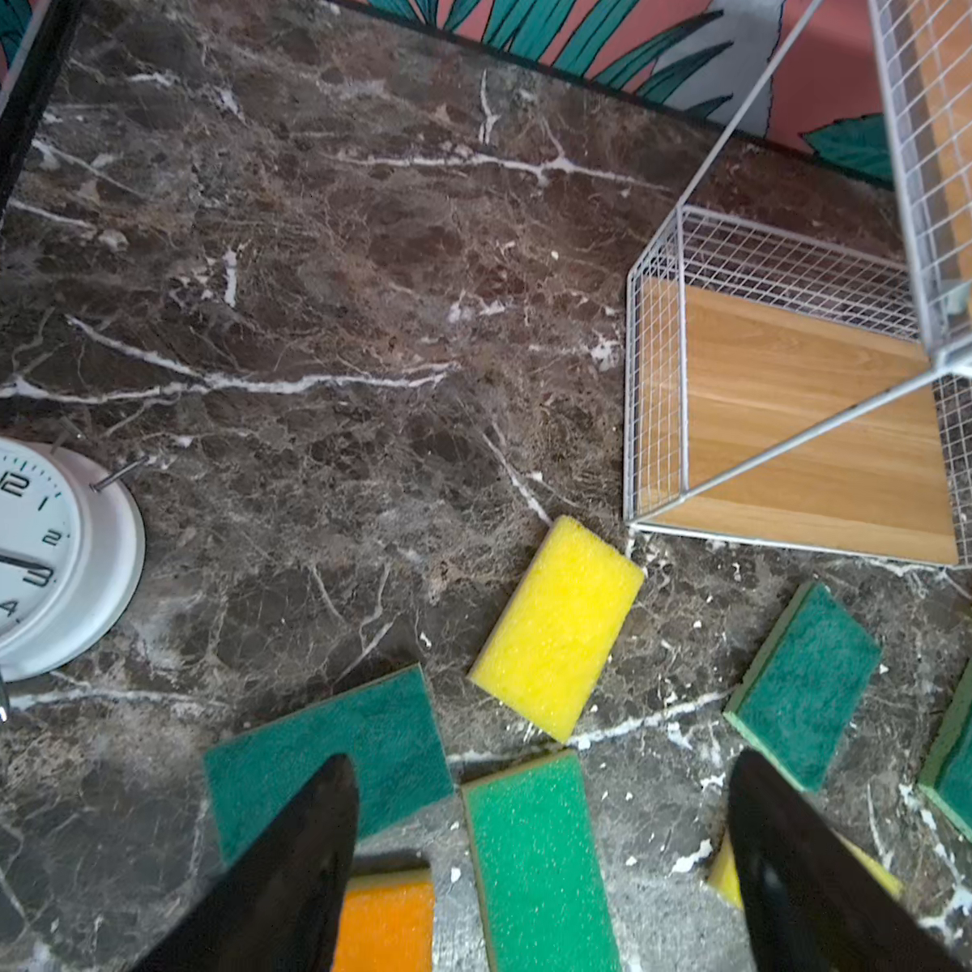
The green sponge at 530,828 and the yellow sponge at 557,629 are 10 centimeters apart.
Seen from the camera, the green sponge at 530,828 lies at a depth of 31 centimeters.
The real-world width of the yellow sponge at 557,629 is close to 7 centimeters.
